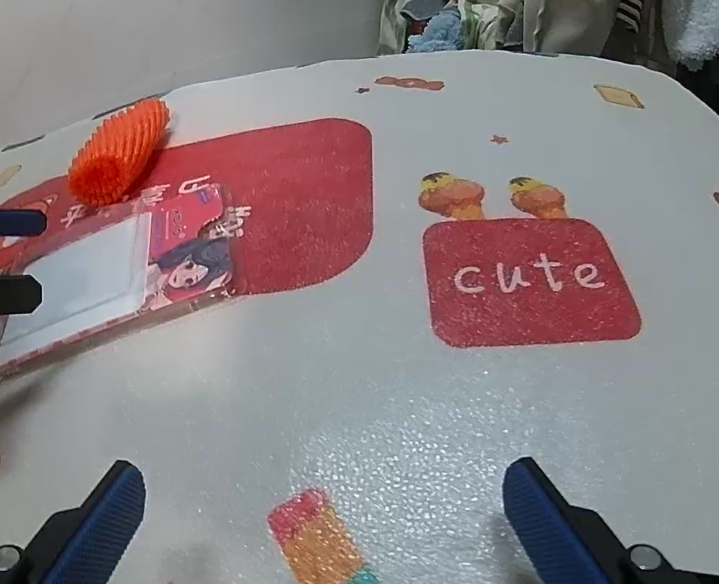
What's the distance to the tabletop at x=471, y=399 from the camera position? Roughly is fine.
It's 15 cm away.
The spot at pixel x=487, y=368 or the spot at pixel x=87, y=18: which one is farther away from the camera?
The spot at pixel x=87, y=18.
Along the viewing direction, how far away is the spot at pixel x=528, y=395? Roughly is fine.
The camera is 15 cm from the spot at pixel x=528, y=395.
